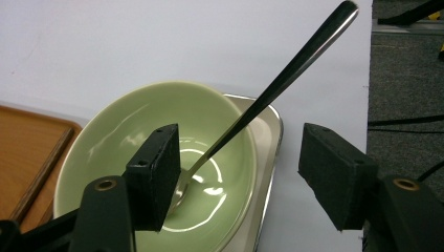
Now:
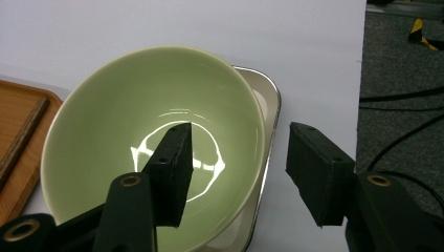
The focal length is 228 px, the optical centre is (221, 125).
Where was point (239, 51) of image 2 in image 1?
[245, 81]
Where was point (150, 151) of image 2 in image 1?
hidden
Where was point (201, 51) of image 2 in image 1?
[200, 85]
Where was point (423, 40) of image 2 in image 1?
out of view
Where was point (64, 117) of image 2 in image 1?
[78, 146]
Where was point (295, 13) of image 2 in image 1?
[300, 42]
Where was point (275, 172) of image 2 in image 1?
[279, 201]
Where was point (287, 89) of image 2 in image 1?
[291, 117]
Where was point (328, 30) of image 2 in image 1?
[332, 58]
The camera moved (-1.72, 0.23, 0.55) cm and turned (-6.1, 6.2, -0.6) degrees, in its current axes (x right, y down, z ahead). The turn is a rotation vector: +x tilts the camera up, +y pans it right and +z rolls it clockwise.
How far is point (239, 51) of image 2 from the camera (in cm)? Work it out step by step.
Same point in image 1: (245, 81)
Lens distortion: small
Without the rotation = (245, 81) rotated by (6.1, -6.2, 0.6) degrees = (221, 56)
Disparity in x = 221 - 239 = -18 px
Pixels from centre = 221 - 221 = 0 px
Depth = (focal length × move right - pixels from centre × move ahead) / disparity = (228 × (-1.72) - 0 × 0.55) / (-18) = (-392.16 - 0) / (-18) = -392.16 / (-18) = 21.8 cm
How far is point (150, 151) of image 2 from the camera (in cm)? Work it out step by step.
Same point in image 1: hidden, so can't triangulate
Estimated depth ≈ 17.8 cm
